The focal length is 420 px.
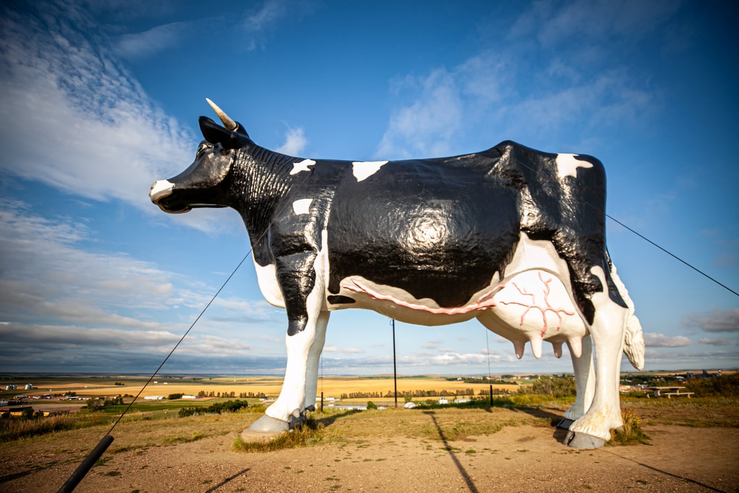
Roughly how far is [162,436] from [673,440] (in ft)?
27.2

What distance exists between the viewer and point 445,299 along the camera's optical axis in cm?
645

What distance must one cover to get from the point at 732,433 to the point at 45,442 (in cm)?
1118

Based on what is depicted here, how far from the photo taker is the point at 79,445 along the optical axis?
6422 millimetres

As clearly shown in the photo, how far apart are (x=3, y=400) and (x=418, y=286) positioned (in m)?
11.6

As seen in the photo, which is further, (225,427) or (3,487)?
(225,427)

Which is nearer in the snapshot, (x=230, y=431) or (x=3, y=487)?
(x=3, y=487)

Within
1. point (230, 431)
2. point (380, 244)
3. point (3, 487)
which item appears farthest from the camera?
point (230, 431)

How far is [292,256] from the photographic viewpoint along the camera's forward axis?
6.41 m

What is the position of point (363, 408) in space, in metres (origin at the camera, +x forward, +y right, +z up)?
(12.84, -0.17, -4.95)

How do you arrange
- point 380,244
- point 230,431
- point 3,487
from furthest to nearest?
point 230,431 → point 380,244 → point 3,487

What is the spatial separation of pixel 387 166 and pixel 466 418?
5.39 m

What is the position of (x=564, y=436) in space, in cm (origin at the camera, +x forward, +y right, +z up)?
(675, 315, -306)

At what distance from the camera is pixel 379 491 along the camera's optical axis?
4008mm

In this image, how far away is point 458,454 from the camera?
18.1 feet

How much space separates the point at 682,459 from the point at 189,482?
5.80m

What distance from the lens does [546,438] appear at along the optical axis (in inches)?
262

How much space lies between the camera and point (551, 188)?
6812mm

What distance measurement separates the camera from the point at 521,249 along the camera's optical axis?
6.63 meters

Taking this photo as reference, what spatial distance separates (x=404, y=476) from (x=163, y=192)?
5702 millimetres

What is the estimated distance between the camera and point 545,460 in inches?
205

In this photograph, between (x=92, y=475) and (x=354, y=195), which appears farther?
(x=354, y=195)

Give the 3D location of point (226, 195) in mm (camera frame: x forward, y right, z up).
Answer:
(7328, -2509, 896)
